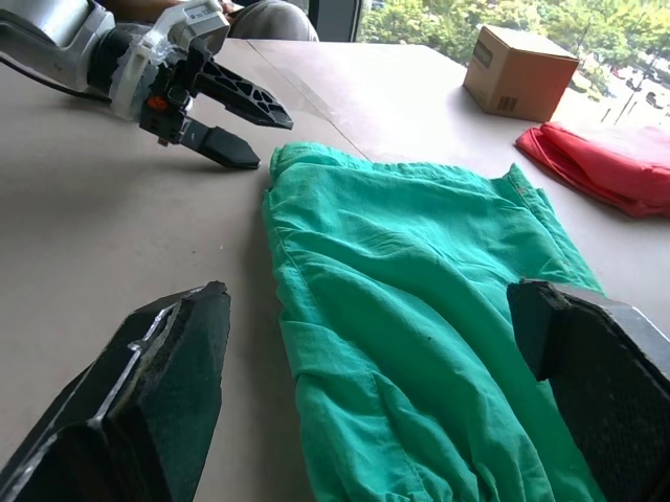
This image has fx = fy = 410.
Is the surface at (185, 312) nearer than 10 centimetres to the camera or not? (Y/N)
Y
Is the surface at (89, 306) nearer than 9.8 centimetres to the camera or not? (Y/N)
N
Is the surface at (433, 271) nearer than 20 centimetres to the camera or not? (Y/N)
N
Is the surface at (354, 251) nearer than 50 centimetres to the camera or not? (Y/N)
Y
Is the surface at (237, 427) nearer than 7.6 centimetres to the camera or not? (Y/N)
N
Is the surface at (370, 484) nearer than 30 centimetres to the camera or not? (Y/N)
Y
